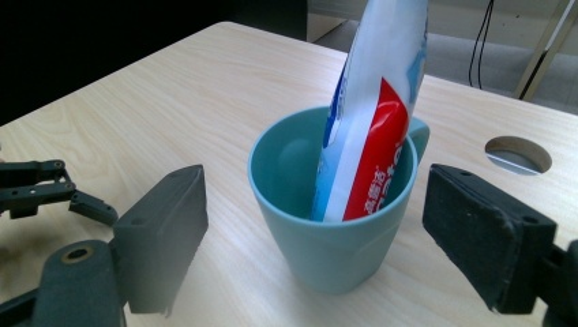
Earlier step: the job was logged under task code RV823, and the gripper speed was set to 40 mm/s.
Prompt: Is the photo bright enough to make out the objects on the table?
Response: Yes, the table and the things on it are lit well enough to see clearly.

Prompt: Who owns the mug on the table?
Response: Can't tell from the photo.

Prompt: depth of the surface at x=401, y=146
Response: 15.0 centimetres

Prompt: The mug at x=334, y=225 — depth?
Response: 12.4 centimetres

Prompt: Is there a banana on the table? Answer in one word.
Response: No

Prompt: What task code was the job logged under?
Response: The job was logged under task code RV823.

